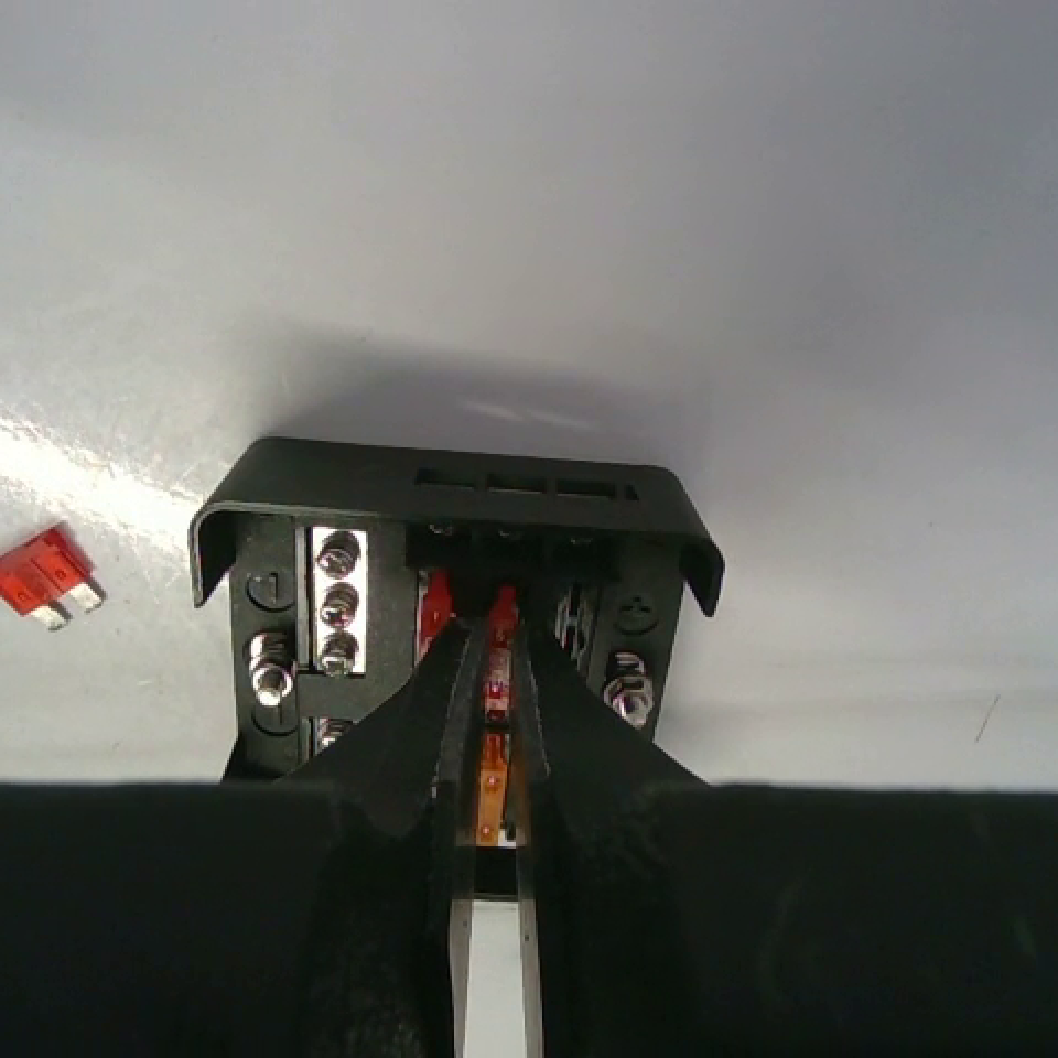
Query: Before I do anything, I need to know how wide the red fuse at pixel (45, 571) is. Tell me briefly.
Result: The real-world width of the red fuse at pixel (45, 571) is close to 0.019 m.
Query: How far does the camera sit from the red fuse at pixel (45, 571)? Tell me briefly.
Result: The camera sees the red fuse at pixel (45, 571) at a depth of 0.176 m.
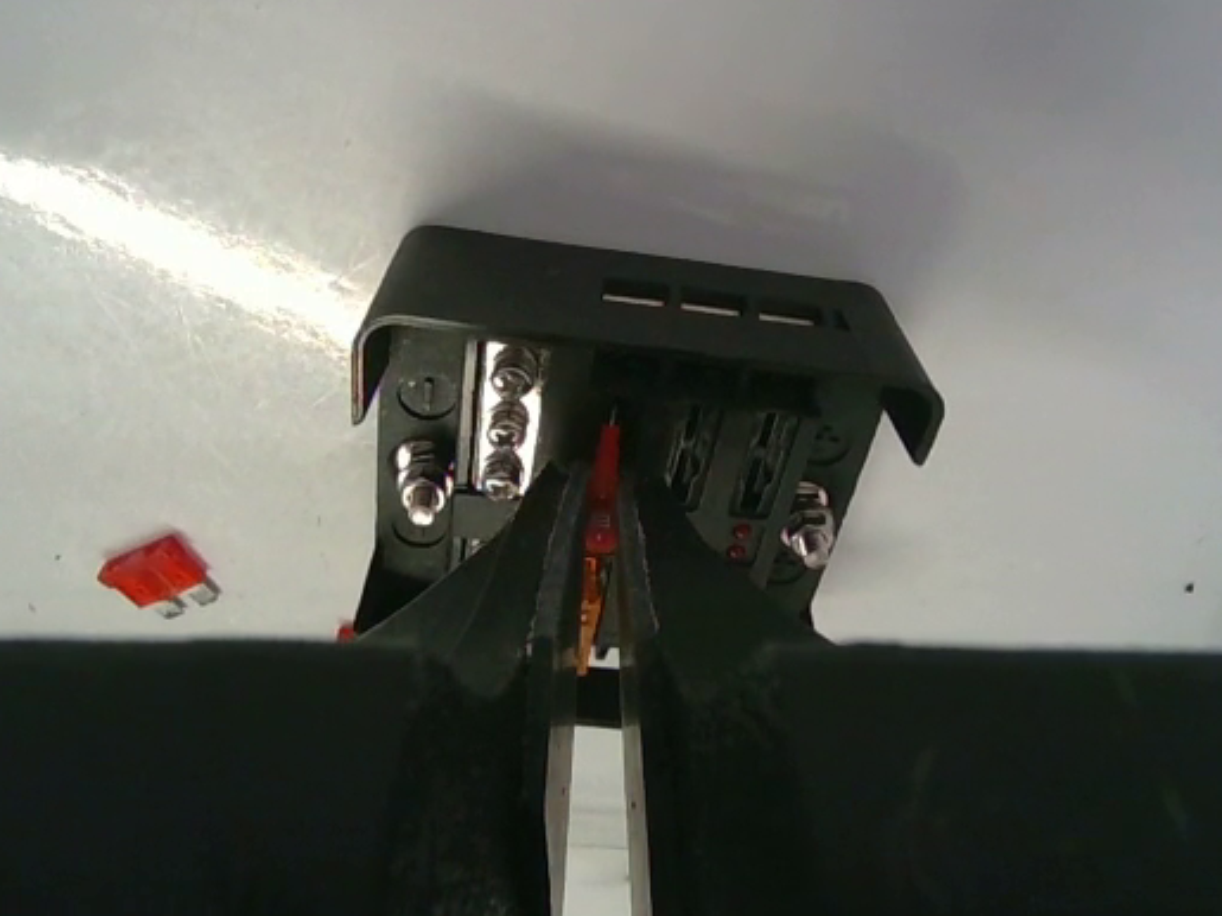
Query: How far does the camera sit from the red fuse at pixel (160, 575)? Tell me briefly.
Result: The camera sees the red fuse at pixel (160, 575) at a depth of 0.197 m.
